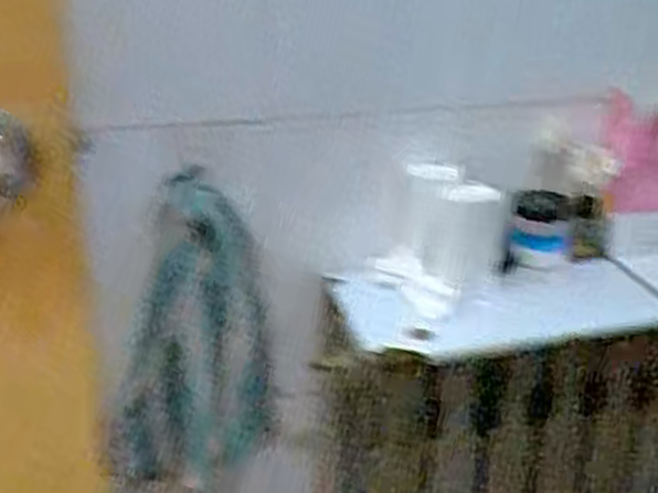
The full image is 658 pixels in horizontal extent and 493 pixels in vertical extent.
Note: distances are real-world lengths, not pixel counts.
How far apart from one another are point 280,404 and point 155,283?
0.206 metres

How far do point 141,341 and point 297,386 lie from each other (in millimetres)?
170

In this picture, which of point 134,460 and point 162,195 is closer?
point 162,195

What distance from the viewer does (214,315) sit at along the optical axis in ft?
2.763

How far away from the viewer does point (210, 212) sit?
787 millimetres

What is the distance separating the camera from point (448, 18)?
0.680 m

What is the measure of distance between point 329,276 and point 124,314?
195 mm

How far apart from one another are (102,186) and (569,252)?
461mm

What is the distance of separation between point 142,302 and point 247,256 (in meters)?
0.109

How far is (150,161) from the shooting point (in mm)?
779

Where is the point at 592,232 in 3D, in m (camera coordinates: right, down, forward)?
(0.274, -0.015, 0.905)

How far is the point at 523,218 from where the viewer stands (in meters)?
0.884

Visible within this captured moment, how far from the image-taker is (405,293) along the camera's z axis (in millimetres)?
836

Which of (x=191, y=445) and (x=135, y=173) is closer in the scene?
(x=135, y=173)

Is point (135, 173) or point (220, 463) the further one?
point (220, 463)

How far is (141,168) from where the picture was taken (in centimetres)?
78.2

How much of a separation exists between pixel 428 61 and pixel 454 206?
16.8cm

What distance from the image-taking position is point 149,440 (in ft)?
2.886

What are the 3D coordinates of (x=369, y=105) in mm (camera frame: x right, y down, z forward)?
(36, -126, 785)

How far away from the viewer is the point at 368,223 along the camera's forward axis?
36.36 inches

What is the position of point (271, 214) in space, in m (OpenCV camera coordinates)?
(-0.060, -0.034, 0.931)
